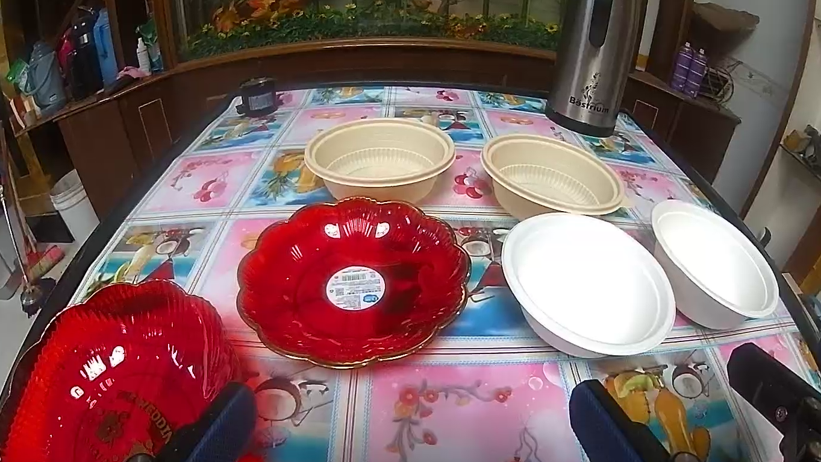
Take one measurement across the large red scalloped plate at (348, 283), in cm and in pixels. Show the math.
Actual span ≈ 14.6 cm
Edge pixels: (239, 283), (465, 283)
Span in the image = 465 − 239 = 226 px
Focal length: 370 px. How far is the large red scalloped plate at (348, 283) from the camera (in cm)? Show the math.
Depth = focal length × actual span / span in the image = 370 × 14.6 / 226 = 23.9 cm
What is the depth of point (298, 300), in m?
0.244
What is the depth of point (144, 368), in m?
0.193
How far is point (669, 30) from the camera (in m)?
0.962
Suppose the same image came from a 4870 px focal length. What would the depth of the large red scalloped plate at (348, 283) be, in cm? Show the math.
Depth = focal length × actual span / span in the image = 4870 × 14.6 / 226 = 314.6 cm
